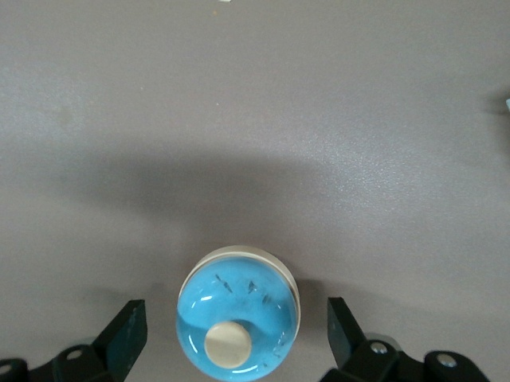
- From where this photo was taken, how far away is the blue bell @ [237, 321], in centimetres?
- 13.2cm
